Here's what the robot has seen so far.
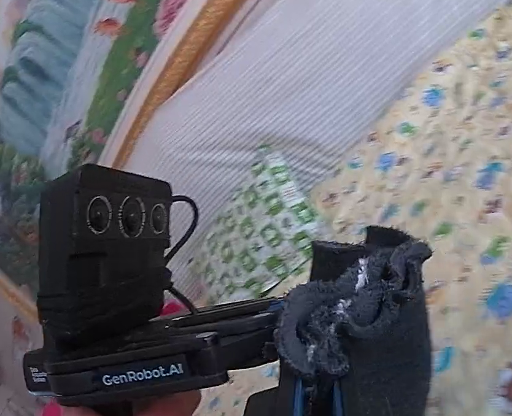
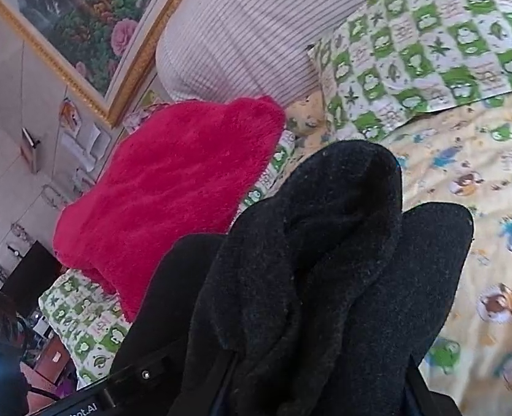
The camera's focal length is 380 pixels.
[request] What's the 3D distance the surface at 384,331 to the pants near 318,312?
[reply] They're about 2.0 cm apart.
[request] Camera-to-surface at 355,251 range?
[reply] The depth is 11.0 cm.
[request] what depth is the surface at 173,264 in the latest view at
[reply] 22.8 cm.
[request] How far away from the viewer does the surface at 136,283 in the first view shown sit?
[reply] It's 19.8 cm away.
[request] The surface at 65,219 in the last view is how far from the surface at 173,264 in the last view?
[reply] About 54.7 cm, straight-line.
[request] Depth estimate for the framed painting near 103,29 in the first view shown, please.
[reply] Around 92.4 cm.
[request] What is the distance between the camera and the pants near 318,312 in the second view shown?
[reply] Roughly 10.1 cm from the viewpoint.
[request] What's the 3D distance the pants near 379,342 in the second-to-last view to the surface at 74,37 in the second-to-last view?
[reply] Roughly 116.7 cm in a straight line.
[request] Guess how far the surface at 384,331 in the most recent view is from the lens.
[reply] It's about 9.7 cm away.
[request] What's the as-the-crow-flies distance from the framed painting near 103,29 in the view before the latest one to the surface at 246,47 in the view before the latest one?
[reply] Around 49.8 cm.
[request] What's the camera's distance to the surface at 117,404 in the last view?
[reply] Maybe 16.8 cm.
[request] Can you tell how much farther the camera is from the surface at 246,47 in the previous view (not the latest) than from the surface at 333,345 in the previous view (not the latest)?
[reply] I'd say 60.9 cm.
